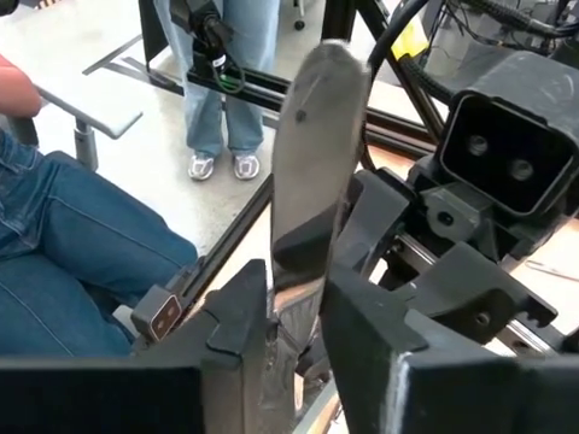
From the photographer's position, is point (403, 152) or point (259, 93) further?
point (259, 93)

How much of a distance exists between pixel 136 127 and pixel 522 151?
2.069m

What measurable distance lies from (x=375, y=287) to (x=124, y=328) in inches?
28.67

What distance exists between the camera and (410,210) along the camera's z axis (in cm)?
17.5

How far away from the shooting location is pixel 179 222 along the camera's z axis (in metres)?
1.592

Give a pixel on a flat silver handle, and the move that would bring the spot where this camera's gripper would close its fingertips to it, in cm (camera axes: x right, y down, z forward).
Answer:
[310, 145], offset (0.3, -3.2, -3.3)

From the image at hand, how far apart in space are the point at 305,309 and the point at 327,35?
568 mm

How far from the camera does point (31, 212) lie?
66.4 cm

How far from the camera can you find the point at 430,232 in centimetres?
17.9

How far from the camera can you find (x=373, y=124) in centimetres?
69.0

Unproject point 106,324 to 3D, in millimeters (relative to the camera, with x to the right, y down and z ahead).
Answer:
(-325, 192, 673)

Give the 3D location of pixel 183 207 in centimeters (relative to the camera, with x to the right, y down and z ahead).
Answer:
(-45.1, -3.9, 164.8)

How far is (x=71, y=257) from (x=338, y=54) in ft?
2.457

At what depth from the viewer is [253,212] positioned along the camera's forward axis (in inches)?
21.82

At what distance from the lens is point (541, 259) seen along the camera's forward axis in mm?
543

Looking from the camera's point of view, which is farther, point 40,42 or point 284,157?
point 40,42

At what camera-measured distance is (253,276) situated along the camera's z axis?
93 millimetres

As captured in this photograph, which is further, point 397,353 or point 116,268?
point 116,268
